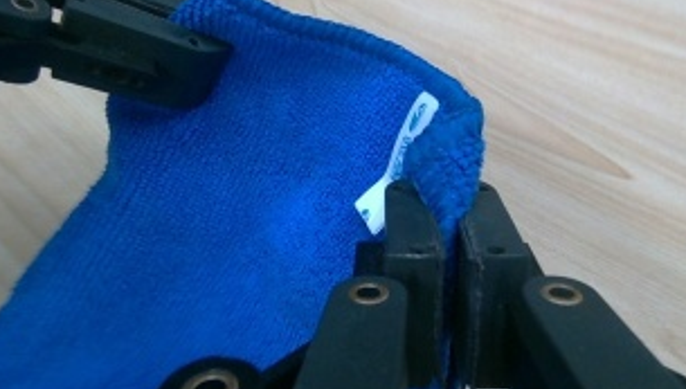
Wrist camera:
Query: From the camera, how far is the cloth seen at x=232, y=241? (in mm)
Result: about 155 mm
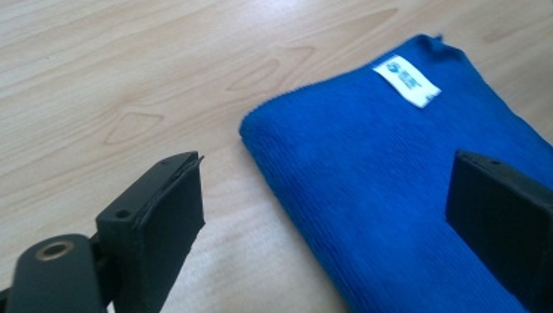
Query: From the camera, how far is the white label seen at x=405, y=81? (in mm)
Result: about 181 mm
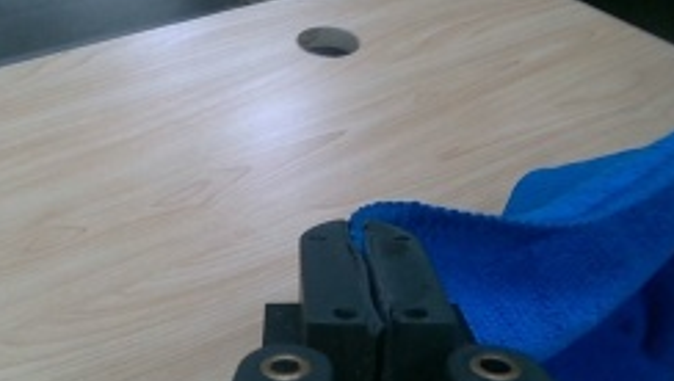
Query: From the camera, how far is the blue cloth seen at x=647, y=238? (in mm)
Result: about 130 mm
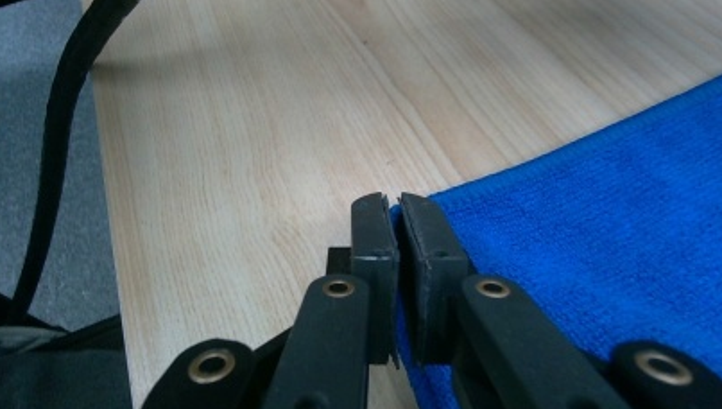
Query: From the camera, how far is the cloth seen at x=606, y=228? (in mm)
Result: about 107 mm
